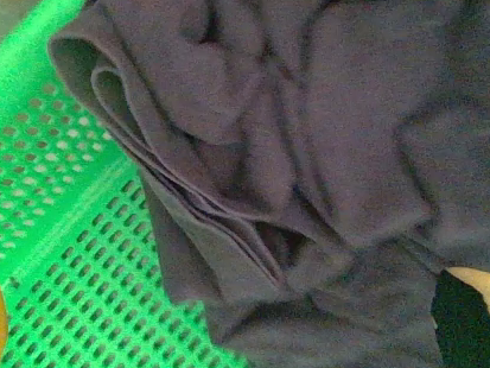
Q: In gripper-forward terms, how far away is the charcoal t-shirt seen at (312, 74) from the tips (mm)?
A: Roughly 93mm.
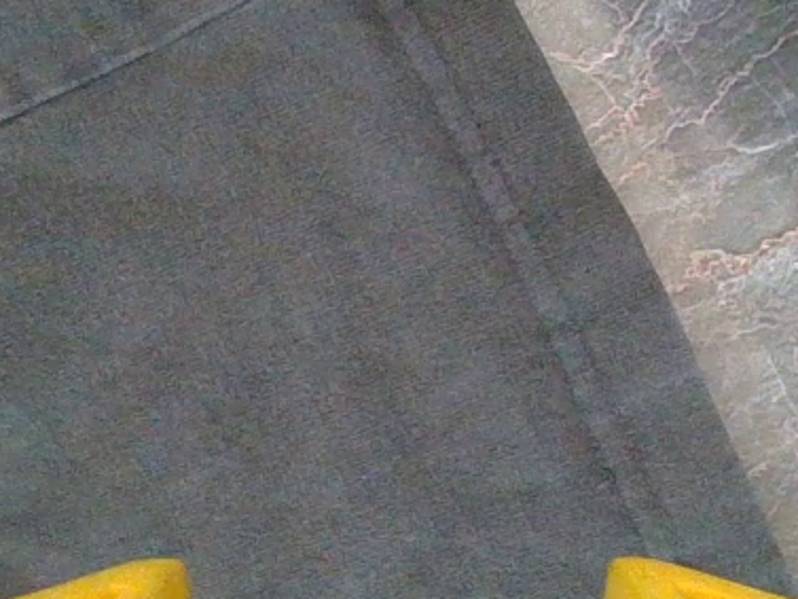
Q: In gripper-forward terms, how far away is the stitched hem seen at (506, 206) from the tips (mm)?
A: Roughly 74mm.
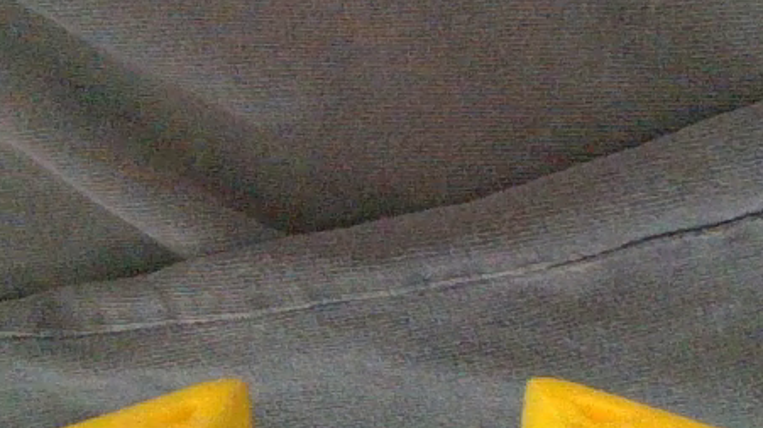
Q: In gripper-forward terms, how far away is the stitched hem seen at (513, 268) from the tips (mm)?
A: Roughly 42mm.
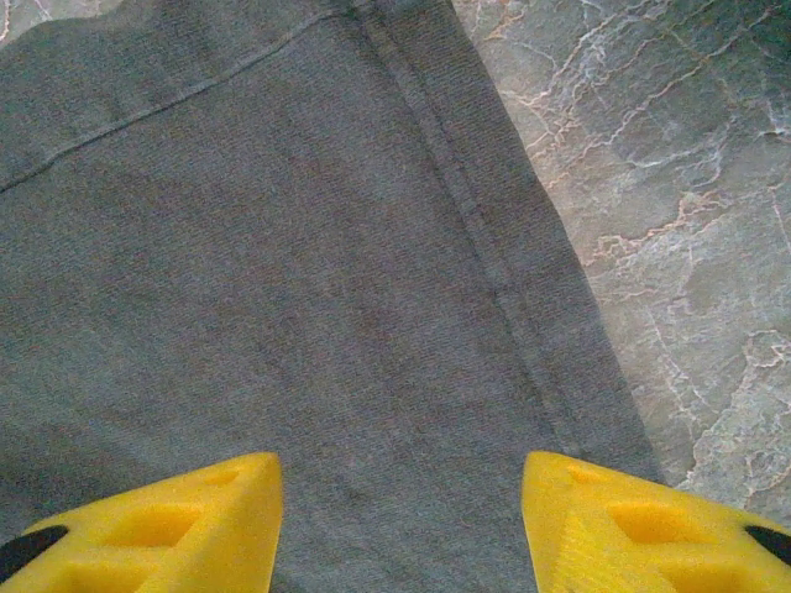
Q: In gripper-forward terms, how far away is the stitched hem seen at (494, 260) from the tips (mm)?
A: Roughly 49mm.
